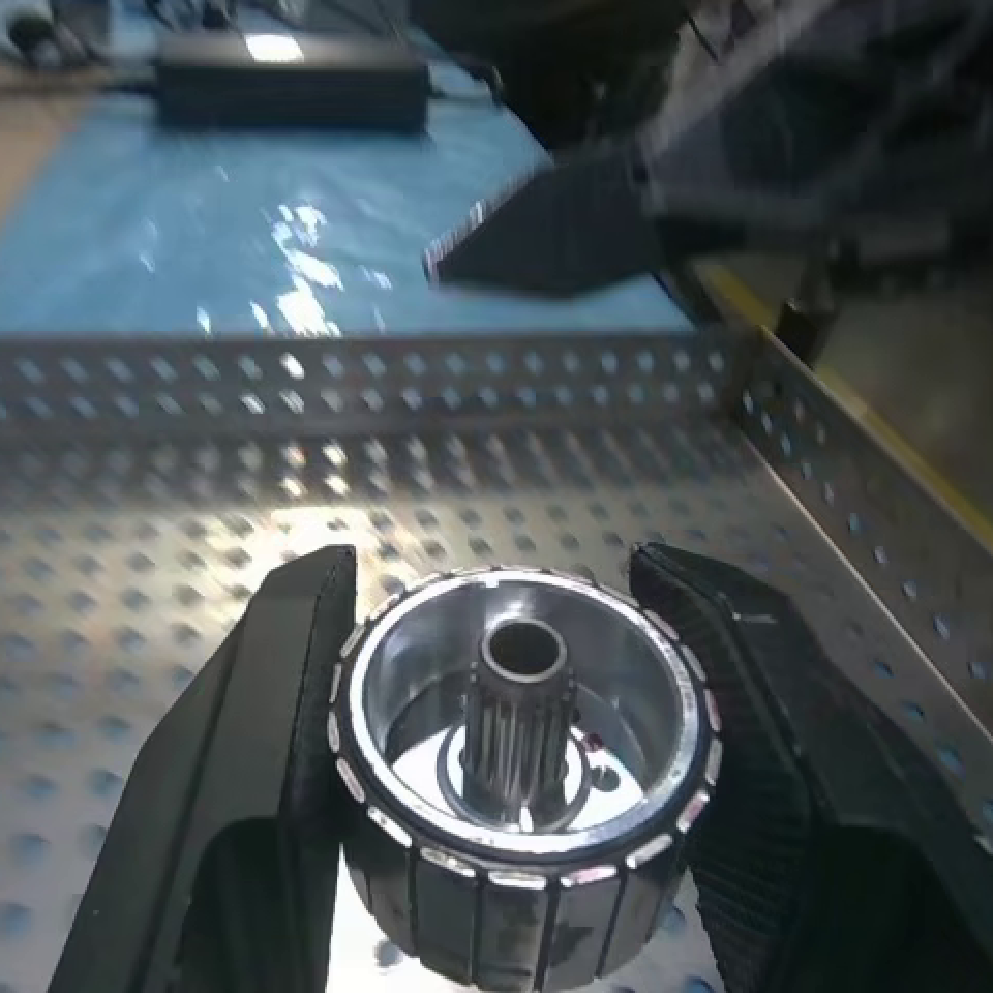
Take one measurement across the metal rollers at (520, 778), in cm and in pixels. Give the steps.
Real size ≈ 3.3 cm
Edges: (342, 778), (714, 778)
Size in the image = 714 - 342 = 372 px
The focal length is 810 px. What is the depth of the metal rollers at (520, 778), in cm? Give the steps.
Depth = focal length · real size / size in the image = 810 · 3.3 / 372 = 7.2 cm
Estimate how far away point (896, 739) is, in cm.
6.5
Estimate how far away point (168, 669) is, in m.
0.199
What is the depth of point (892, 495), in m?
0.243
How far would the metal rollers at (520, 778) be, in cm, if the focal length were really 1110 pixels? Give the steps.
Depth = focal length · real size / size in the image = 1110 · 3.3 / 372 = 9.8 cm
